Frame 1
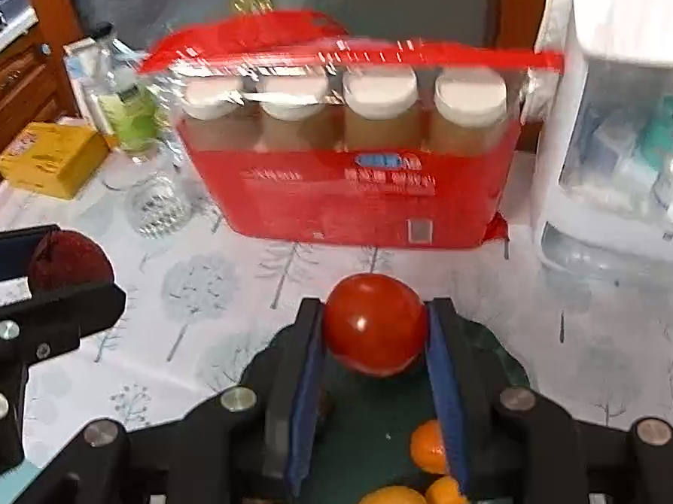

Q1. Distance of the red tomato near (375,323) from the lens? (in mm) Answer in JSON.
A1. {"estimate_mm": 107}

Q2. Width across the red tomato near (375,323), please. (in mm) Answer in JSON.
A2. {"estimate_mm": 26}

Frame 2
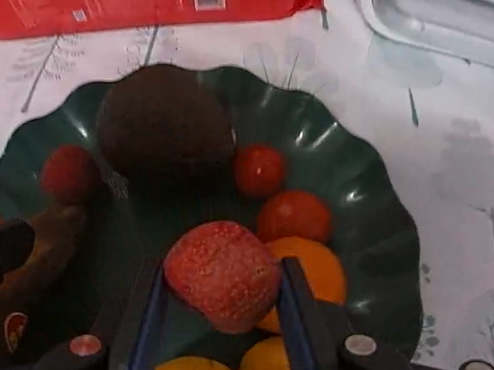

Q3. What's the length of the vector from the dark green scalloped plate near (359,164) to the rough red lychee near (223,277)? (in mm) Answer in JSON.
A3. {"estimate_mm": 129}

